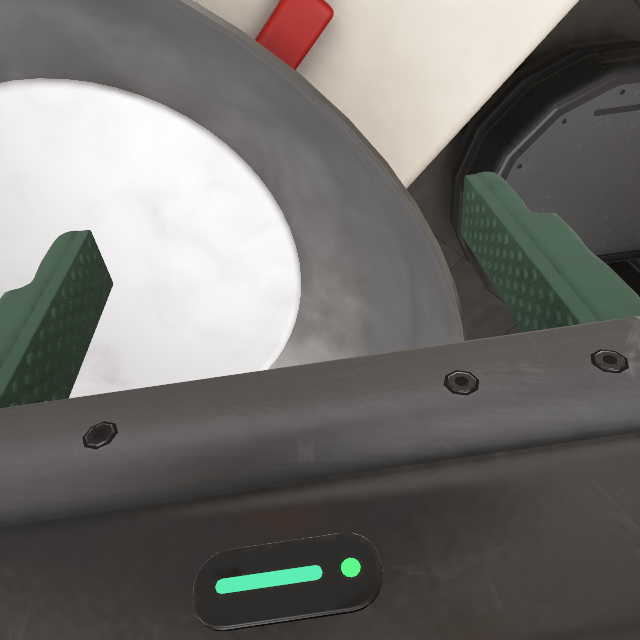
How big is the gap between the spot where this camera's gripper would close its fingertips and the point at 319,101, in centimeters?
8.2

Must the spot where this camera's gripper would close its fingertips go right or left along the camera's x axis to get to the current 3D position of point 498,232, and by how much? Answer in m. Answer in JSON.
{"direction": "right", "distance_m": 0.057}

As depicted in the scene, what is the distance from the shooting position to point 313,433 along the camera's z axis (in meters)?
0.069

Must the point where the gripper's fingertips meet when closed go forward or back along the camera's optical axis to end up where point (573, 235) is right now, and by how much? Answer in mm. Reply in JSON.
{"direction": "back", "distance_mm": 39}

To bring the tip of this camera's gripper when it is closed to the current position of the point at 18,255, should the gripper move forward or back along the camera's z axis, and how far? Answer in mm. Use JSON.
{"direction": "forward", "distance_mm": 276}

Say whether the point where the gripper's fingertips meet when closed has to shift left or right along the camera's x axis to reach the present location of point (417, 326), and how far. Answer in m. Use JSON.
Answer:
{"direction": "right", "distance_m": 0.082}

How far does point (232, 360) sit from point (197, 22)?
0.322 meters

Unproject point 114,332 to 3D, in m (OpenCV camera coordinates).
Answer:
(-0.193, 0.012, 0.493)

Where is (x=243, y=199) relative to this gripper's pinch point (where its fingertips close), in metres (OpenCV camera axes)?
(-0.050, -0.070, 0.262)

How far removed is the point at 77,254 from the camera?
14.4 cm

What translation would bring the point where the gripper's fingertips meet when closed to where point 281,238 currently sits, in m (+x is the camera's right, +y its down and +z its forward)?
(-0.021, -0.042, 0.286)

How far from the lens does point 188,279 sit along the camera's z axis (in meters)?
0.464

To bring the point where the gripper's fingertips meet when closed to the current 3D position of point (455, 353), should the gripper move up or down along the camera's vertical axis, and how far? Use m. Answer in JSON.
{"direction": "down", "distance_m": 0.032}

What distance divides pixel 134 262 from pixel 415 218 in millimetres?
286

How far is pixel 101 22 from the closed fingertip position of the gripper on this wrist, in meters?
0.236

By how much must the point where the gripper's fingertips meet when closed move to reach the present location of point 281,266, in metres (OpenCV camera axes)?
(-0.023, -0.020, 0.303)

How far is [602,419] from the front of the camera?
0.214ft

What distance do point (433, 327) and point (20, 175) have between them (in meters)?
0.326

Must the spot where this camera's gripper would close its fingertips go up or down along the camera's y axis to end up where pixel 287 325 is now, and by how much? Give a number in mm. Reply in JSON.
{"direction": "down", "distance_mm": 33}

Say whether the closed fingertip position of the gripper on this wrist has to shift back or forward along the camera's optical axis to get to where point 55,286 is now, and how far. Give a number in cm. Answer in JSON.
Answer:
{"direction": "back", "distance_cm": 3.0}
